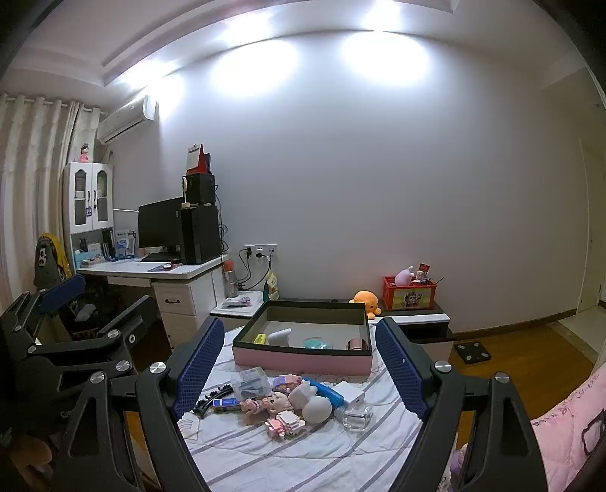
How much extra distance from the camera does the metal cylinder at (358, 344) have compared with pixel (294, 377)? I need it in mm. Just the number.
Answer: 85
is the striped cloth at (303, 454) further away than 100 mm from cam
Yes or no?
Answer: yes
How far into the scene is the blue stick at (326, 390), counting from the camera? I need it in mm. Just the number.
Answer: 328
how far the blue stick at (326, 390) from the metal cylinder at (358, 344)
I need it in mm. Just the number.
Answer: 136
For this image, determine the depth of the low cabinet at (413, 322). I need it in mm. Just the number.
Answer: 1164
